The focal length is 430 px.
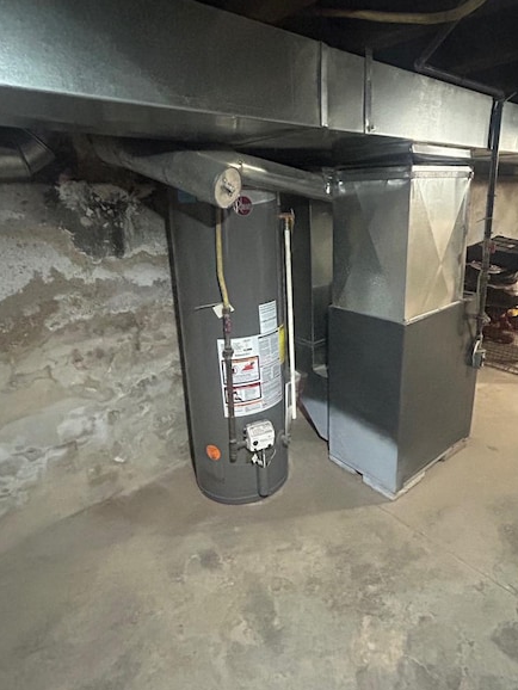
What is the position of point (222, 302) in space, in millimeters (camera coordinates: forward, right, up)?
(1810, -142, 182)

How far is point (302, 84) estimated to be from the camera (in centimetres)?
111

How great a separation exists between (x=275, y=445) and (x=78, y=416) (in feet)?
3.01

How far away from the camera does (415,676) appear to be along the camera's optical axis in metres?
1.36

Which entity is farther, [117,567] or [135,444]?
[135,444]

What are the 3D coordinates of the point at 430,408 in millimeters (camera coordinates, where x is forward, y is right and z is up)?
(2092, 871, -319)

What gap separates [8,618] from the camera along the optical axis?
1.73 m

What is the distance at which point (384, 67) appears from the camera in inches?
51.1

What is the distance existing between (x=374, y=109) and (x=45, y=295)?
4.82 feet

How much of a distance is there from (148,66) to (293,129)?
0.48 meters

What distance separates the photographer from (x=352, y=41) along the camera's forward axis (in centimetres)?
115

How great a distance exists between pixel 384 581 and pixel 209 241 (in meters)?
1.53

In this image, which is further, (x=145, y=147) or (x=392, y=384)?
(x=392, y=384)

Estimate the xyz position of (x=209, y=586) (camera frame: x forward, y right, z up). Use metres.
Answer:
(1.75, -0.18, -0.94)

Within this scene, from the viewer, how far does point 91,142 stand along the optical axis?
175cm

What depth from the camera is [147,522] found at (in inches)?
83.2

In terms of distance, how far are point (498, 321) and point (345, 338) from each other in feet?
6.89

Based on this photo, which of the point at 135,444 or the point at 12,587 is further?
the point at 135,444

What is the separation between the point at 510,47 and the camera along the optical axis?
1218 mm

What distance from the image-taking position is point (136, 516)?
215 cm

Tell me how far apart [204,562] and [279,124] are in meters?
1.69
